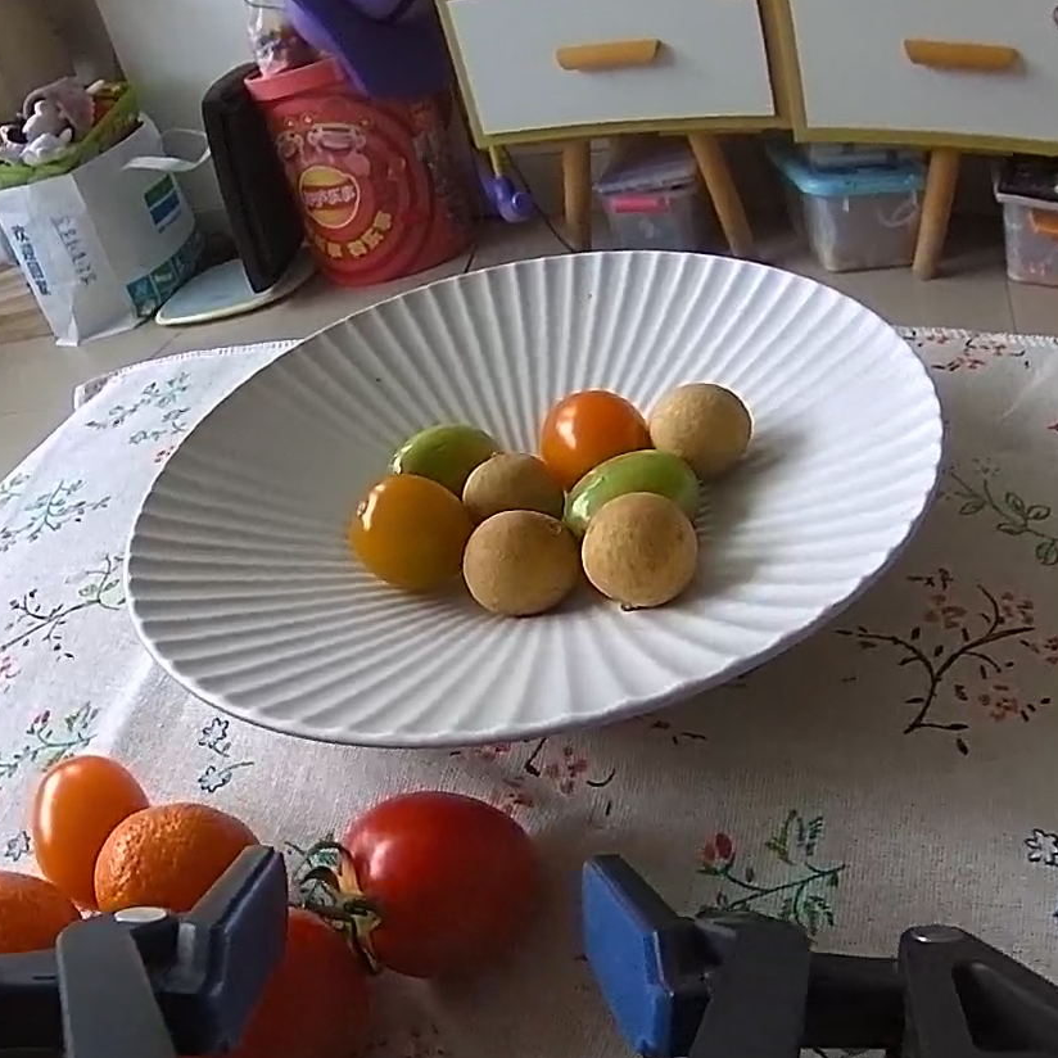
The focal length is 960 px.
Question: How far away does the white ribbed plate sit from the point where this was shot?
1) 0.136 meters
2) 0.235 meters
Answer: 2

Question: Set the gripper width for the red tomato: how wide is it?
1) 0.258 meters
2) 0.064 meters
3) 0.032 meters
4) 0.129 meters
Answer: 3

